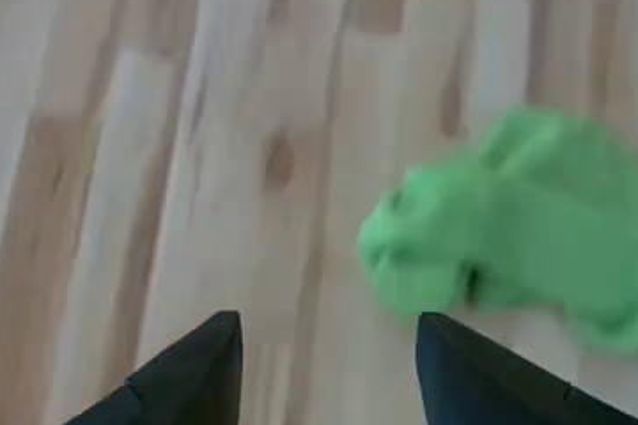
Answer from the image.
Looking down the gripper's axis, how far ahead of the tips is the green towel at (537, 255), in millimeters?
~200 mm
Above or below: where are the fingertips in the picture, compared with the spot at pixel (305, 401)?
above
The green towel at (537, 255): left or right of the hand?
right
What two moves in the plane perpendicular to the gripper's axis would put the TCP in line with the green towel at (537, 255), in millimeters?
right: 130 mm, down: 60 mm
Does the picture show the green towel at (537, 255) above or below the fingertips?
above
